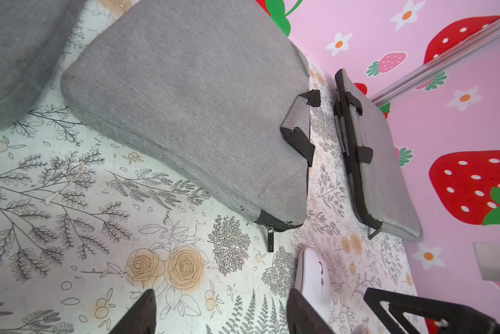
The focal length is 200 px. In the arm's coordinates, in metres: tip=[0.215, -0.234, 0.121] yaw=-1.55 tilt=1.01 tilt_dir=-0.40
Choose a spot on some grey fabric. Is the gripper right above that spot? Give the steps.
Grey fabric: at (4, 32)
Where the gripper would land: (156, 287)
Offset right in the image ≈ -0.142 m
Offset up in the image ≈ 0.159 m
Image right, in the arm's axes = (cos(yaw), sin(yaw)) = (cos(-1.55), sin(-1.55)) = (0.021, -1.000)
Image up, in the arm's axes = (-sin(yaw), cos(yaw)) = (1.000, 0.021)
Move = offset right × image right + offset up × image up = -0.142 × (0.021, -1.000) + 0.159 × (1.000, 0.021) = (0.156, 0.145) m
Target = tip + move = (0.215, -0.234) + (0.156, 0.145) = (0.371, -0.089) m
Distance to move = √(0.156² + 0.145²) = 0.213 m
Lined up (within 0.02 m)? 0.213 ≥ 0.02, so no
